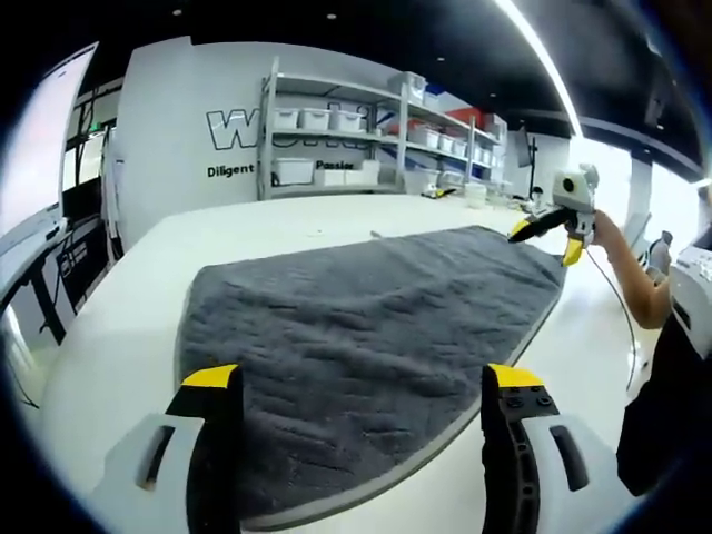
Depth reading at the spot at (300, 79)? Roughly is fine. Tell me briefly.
Close to 5 feet.
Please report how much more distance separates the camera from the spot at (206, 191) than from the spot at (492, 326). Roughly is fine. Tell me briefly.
Roughly 6 feet.
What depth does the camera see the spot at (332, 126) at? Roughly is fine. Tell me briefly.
Depth: 7 feet.
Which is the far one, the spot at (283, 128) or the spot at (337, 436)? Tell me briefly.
The spot at (283, 128) sits farther back.
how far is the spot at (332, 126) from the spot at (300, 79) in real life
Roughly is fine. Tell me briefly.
2 feet
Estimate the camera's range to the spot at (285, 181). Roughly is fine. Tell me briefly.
The camera is 7 feet from the spot at (285, 181).
